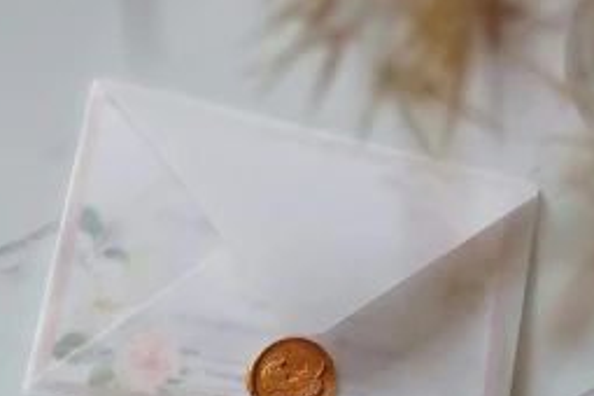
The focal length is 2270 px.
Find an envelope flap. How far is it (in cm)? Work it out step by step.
Pixel: (315, 206)
Opposite edges: (105, 89), (469, 238)
Size in pixels = √((469 - 105)² + (238 - 89)²) = 393 px
Actual size ≈ 14.4 cm
Distance = focal length × actual size / size in pixels = 2270 × 14.4 / 393 = 83.2 cm
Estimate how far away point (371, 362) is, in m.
0.832
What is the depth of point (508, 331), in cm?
84.1
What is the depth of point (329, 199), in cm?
83.4
